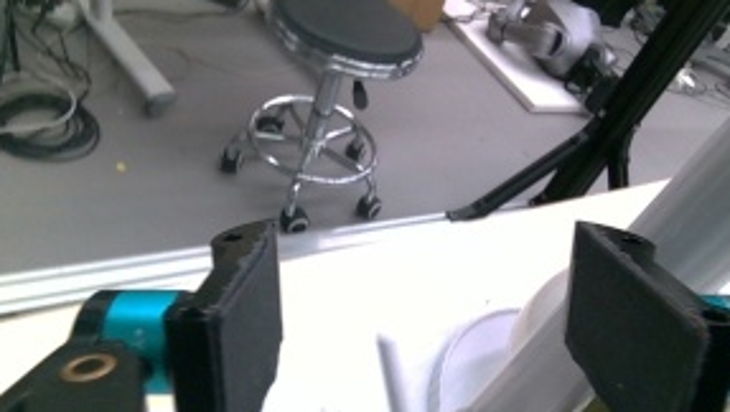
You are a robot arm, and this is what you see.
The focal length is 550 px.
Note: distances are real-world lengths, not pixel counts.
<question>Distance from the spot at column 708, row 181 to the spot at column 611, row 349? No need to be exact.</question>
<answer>Straight line: 3 cm.</answer>
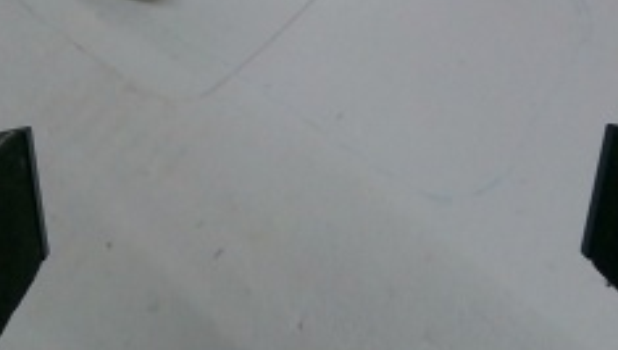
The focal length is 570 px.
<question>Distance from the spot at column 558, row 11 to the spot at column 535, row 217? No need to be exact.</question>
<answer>Straight line: 13 cm.</answer>
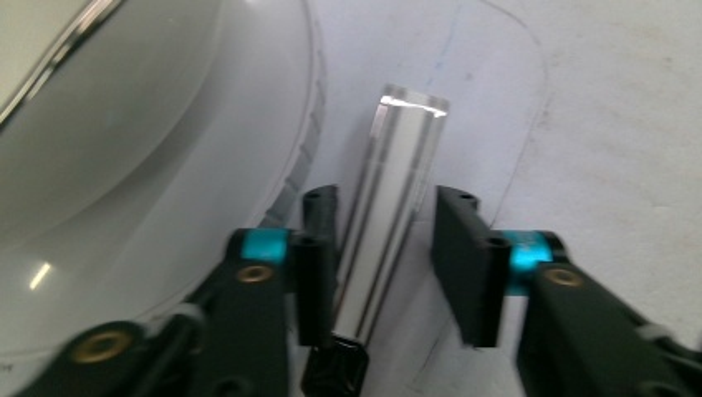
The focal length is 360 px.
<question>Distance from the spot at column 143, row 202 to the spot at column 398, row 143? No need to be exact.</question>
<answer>Straight line: 7 cm.</answer>
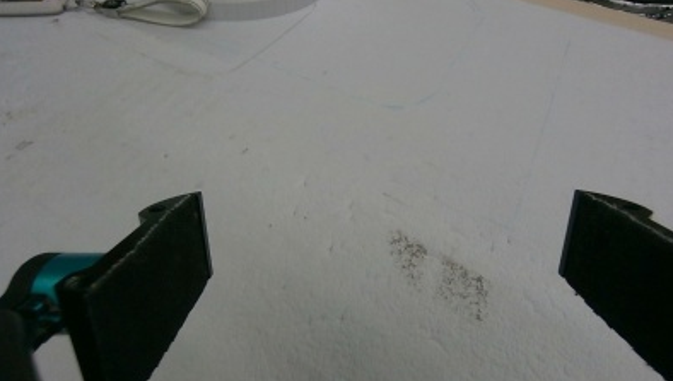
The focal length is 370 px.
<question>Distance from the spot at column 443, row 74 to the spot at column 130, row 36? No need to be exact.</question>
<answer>Straight line: 24 cm.</answer>
